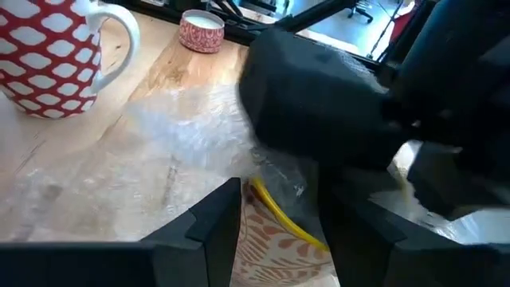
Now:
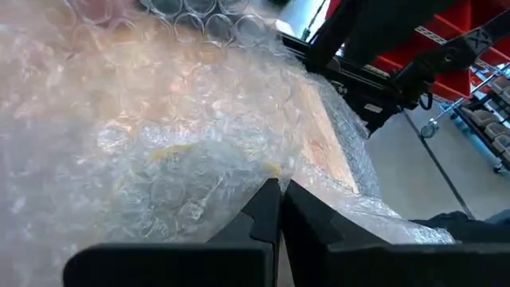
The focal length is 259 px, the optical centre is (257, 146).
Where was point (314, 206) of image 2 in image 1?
on the gripper
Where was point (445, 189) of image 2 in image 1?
out of view
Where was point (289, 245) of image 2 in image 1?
on the gripper
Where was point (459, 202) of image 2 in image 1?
out of view
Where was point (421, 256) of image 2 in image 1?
on the gripper
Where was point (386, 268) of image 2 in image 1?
on the gripper
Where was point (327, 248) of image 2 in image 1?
on the gripper
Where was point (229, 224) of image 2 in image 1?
on the gripper
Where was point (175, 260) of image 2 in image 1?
on the gripper
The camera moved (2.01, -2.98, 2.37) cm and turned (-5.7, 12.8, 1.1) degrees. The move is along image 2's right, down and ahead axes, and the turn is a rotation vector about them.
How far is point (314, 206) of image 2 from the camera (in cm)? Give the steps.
In image 1: it moves with the camera, so can't triangulate
Depth by eye ≈ 7.8 cm
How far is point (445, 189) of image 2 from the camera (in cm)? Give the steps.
In image 1: out of view, so can't triangulate
Depth by eye ≈ 191.4 cm
